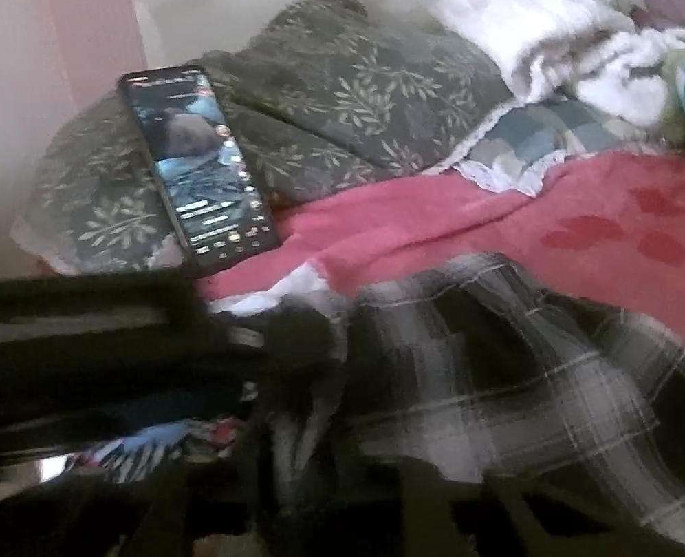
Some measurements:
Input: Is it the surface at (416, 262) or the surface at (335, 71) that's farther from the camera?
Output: It's the surface at (335, 71).
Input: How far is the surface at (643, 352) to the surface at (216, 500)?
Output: ~16.8 cm
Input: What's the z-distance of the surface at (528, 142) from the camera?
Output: About 45.2 cm.
